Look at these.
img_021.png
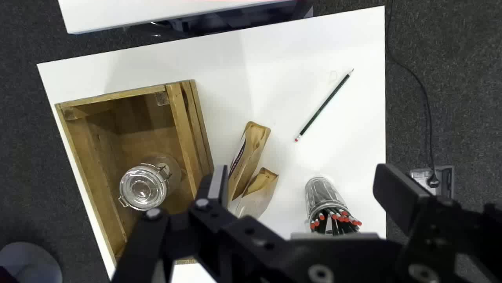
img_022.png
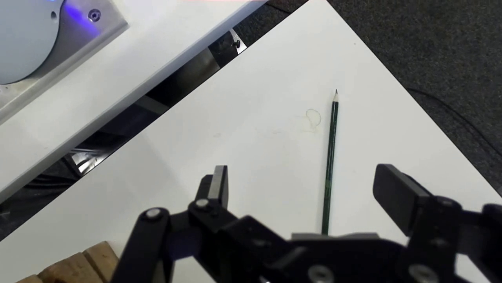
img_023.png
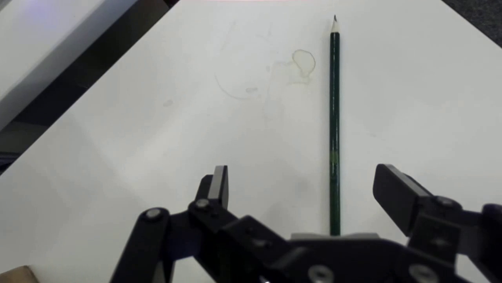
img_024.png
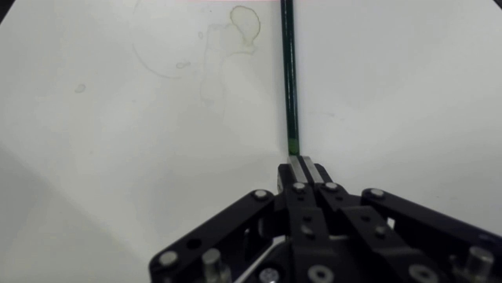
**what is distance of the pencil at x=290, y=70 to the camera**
The camera is 0.16 m from the pencil at x=290, y=70.

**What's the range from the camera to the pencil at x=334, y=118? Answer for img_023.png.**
Depth: 0.20 m.

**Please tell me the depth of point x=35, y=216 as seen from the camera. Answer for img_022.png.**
Around 0.34 m.

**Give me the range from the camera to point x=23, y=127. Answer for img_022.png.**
Roughly 0.34 m from the viewpoint.

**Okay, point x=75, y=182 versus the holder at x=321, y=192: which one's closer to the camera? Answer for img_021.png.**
the holder at x=321, y=192

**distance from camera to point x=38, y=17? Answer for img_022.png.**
Around 0.32 m.

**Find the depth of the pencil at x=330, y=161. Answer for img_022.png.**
0.31 m or so.

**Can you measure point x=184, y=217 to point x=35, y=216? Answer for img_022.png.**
Close to 0.34 m.

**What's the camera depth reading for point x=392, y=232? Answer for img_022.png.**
Depth: 0.30 m.

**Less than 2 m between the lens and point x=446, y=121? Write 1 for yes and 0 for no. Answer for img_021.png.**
1

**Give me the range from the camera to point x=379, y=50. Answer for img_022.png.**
Maybe 1.04 m.

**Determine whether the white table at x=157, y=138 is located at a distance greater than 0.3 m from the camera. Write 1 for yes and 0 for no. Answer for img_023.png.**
0

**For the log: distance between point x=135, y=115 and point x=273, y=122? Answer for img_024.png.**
Around 0.09 m.

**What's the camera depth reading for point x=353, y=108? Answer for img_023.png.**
Roughly 0.20 m from the viewpoint.

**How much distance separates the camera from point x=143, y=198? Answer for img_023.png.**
0.22 m.

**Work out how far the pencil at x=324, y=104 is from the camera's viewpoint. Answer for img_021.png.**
Close to 0.57 m.

